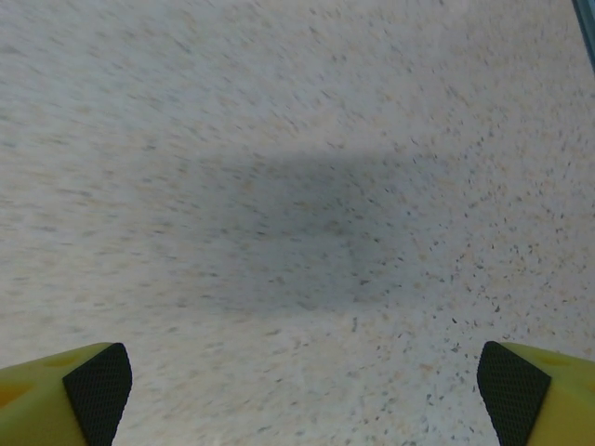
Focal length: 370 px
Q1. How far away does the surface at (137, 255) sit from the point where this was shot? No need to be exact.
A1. roughly 19 centimeters

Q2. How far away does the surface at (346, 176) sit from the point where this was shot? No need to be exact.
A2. roughly 22 centimeters

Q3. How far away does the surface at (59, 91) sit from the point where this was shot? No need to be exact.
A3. roughly 21 centimeters

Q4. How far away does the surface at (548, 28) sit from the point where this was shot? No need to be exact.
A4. roughly 28 centimeters

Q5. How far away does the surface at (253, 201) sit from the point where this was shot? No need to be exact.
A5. roughly 21 centimeters

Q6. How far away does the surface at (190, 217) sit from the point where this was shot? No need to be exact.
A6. roughly 20 centimeters

